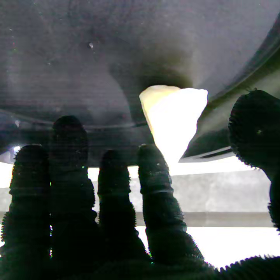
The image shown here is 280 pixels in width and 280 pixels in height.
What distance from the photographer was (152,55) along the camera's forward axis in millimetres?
107

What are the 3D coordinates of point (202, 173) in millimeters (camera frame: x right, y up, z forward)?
(112, -61, 388)

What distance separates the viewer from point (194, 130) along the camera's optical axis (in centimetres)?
14.8

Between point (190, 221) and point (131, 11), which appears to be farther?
point (190, 221)

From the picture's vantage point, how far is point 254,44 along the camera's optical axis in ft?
0.34

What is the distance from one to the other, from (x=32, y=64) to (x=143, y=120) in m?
0.09

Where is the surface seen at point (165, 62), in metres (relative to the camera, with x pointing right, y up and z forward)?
(0.013, 0.041, 0.112)

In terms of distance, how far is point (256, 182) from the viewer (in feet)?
1.20

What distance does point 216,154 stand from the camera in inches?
5.95

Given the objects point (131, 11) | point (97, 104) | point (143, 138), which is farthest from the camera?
point (143, 138)

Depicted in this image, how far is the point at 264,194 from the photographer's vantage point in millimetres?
355

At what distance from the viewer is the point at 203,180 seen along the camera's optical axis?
381 mm

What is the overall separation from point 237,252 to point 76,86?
0.33 m

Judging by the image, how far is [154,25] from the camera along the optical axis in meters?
0.09

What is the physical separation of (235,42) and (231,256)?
31.8 cm

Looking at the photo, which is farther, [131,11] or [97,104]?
[97,104]

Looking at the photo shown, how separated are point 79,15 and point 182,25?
0.04m
